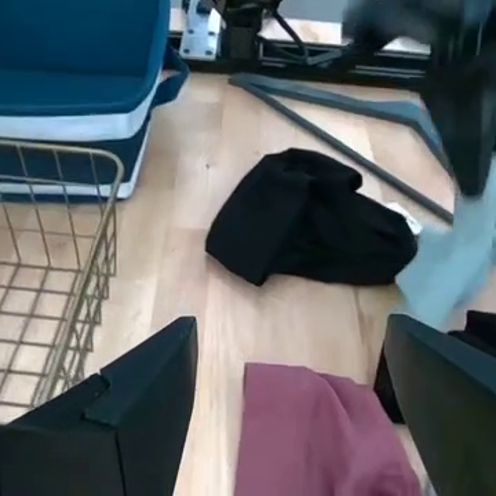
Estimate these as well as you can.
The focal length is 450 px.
Seen in the photo, is the maroon cloth at (321, 448) positioned left or right of the light grey cloth at (441, 280)? Return JSON.
Answer:
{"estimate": "left"}
I need the image direction: is the maroon cloth at (321, 448) up or down from the light grey cloth at (441, 280) in this shot? Return JSON.
Answer:
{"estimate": "down"}
